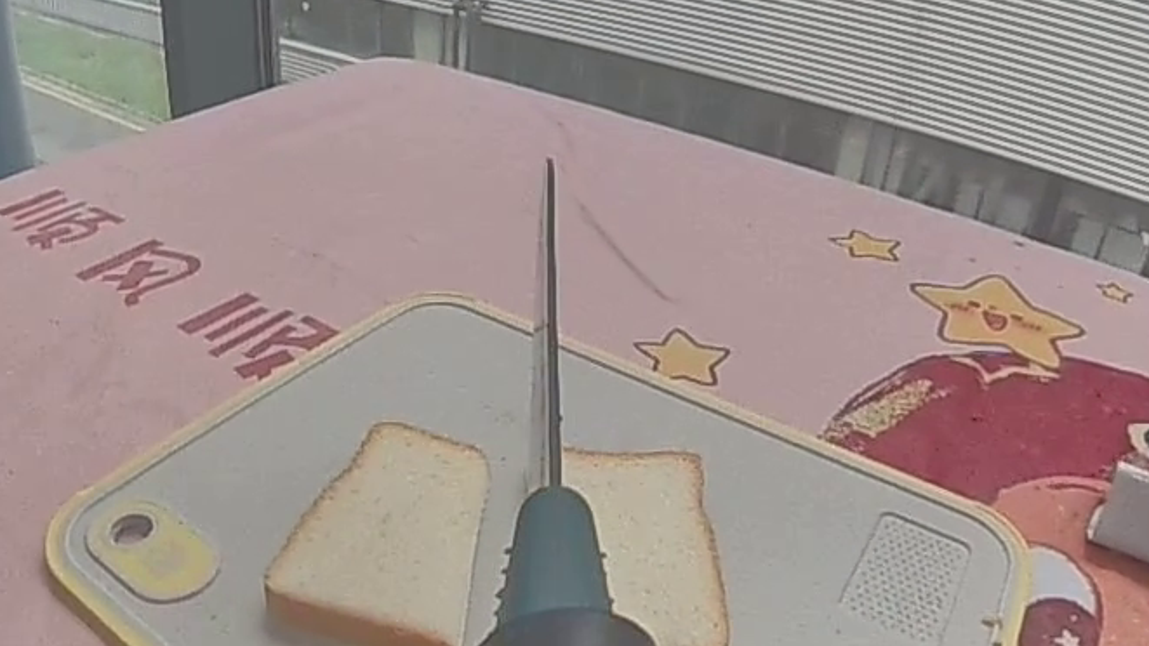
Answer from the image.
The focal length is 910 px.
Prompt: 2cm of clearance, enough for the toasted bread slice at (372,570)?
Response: No.

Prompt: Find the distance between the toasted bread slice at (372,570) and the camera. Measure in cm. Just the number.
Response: 23.6

